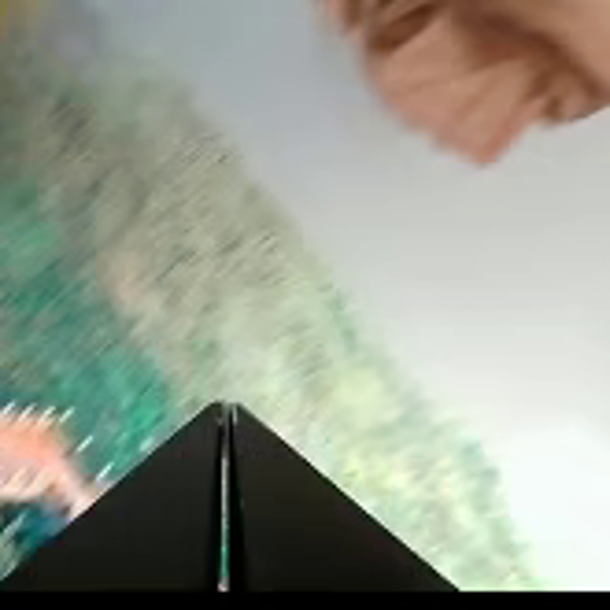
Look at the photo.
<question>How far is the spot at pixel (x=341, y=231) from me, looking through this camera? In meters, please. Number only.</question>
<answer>0.561</answer>
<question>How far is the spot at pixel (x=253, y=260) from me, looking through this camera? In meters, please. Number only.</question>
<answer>0.557</answer>
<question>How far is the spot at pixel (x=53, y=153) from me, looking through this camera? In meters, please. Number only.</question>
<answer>0.596</answer>
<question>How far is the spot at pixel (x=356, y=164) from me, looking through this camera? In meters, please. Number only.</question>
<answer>0.579</answer>
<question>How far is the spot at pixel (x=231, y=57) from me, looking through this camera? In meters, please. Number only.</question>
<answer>0.620</answer>
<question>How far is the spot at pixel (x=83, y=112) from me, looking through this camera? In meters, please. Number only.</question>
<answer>0.615</answer>
